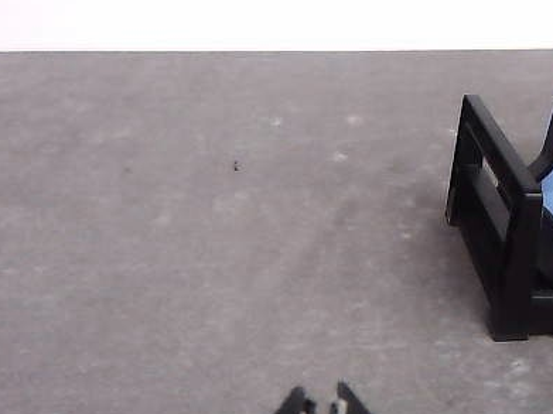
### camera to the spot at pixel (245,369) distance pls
28.7 centimetres or so.

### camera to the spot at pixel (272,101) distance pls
58.6 centimetres or so.

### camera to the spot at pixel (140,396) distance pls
27.5 centimetres or so.

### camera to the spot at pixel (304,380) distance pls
27.9 centimetres or so.

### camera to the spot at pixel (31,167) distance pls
47.8 centimetres or so.

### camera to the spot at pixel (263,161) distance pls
47.8 centimetres or so.

